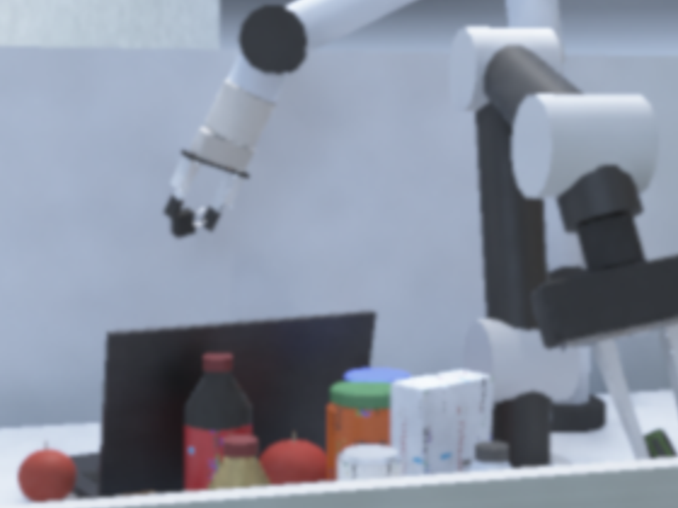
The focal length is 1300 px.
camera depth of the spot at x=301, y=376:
1.42 m.
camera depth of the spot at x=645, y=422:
1.78 m.
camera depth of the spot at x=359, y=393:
1.24 m.
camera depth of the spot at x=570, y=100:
1.13 m.
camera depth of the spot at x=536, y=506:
0.87 m.
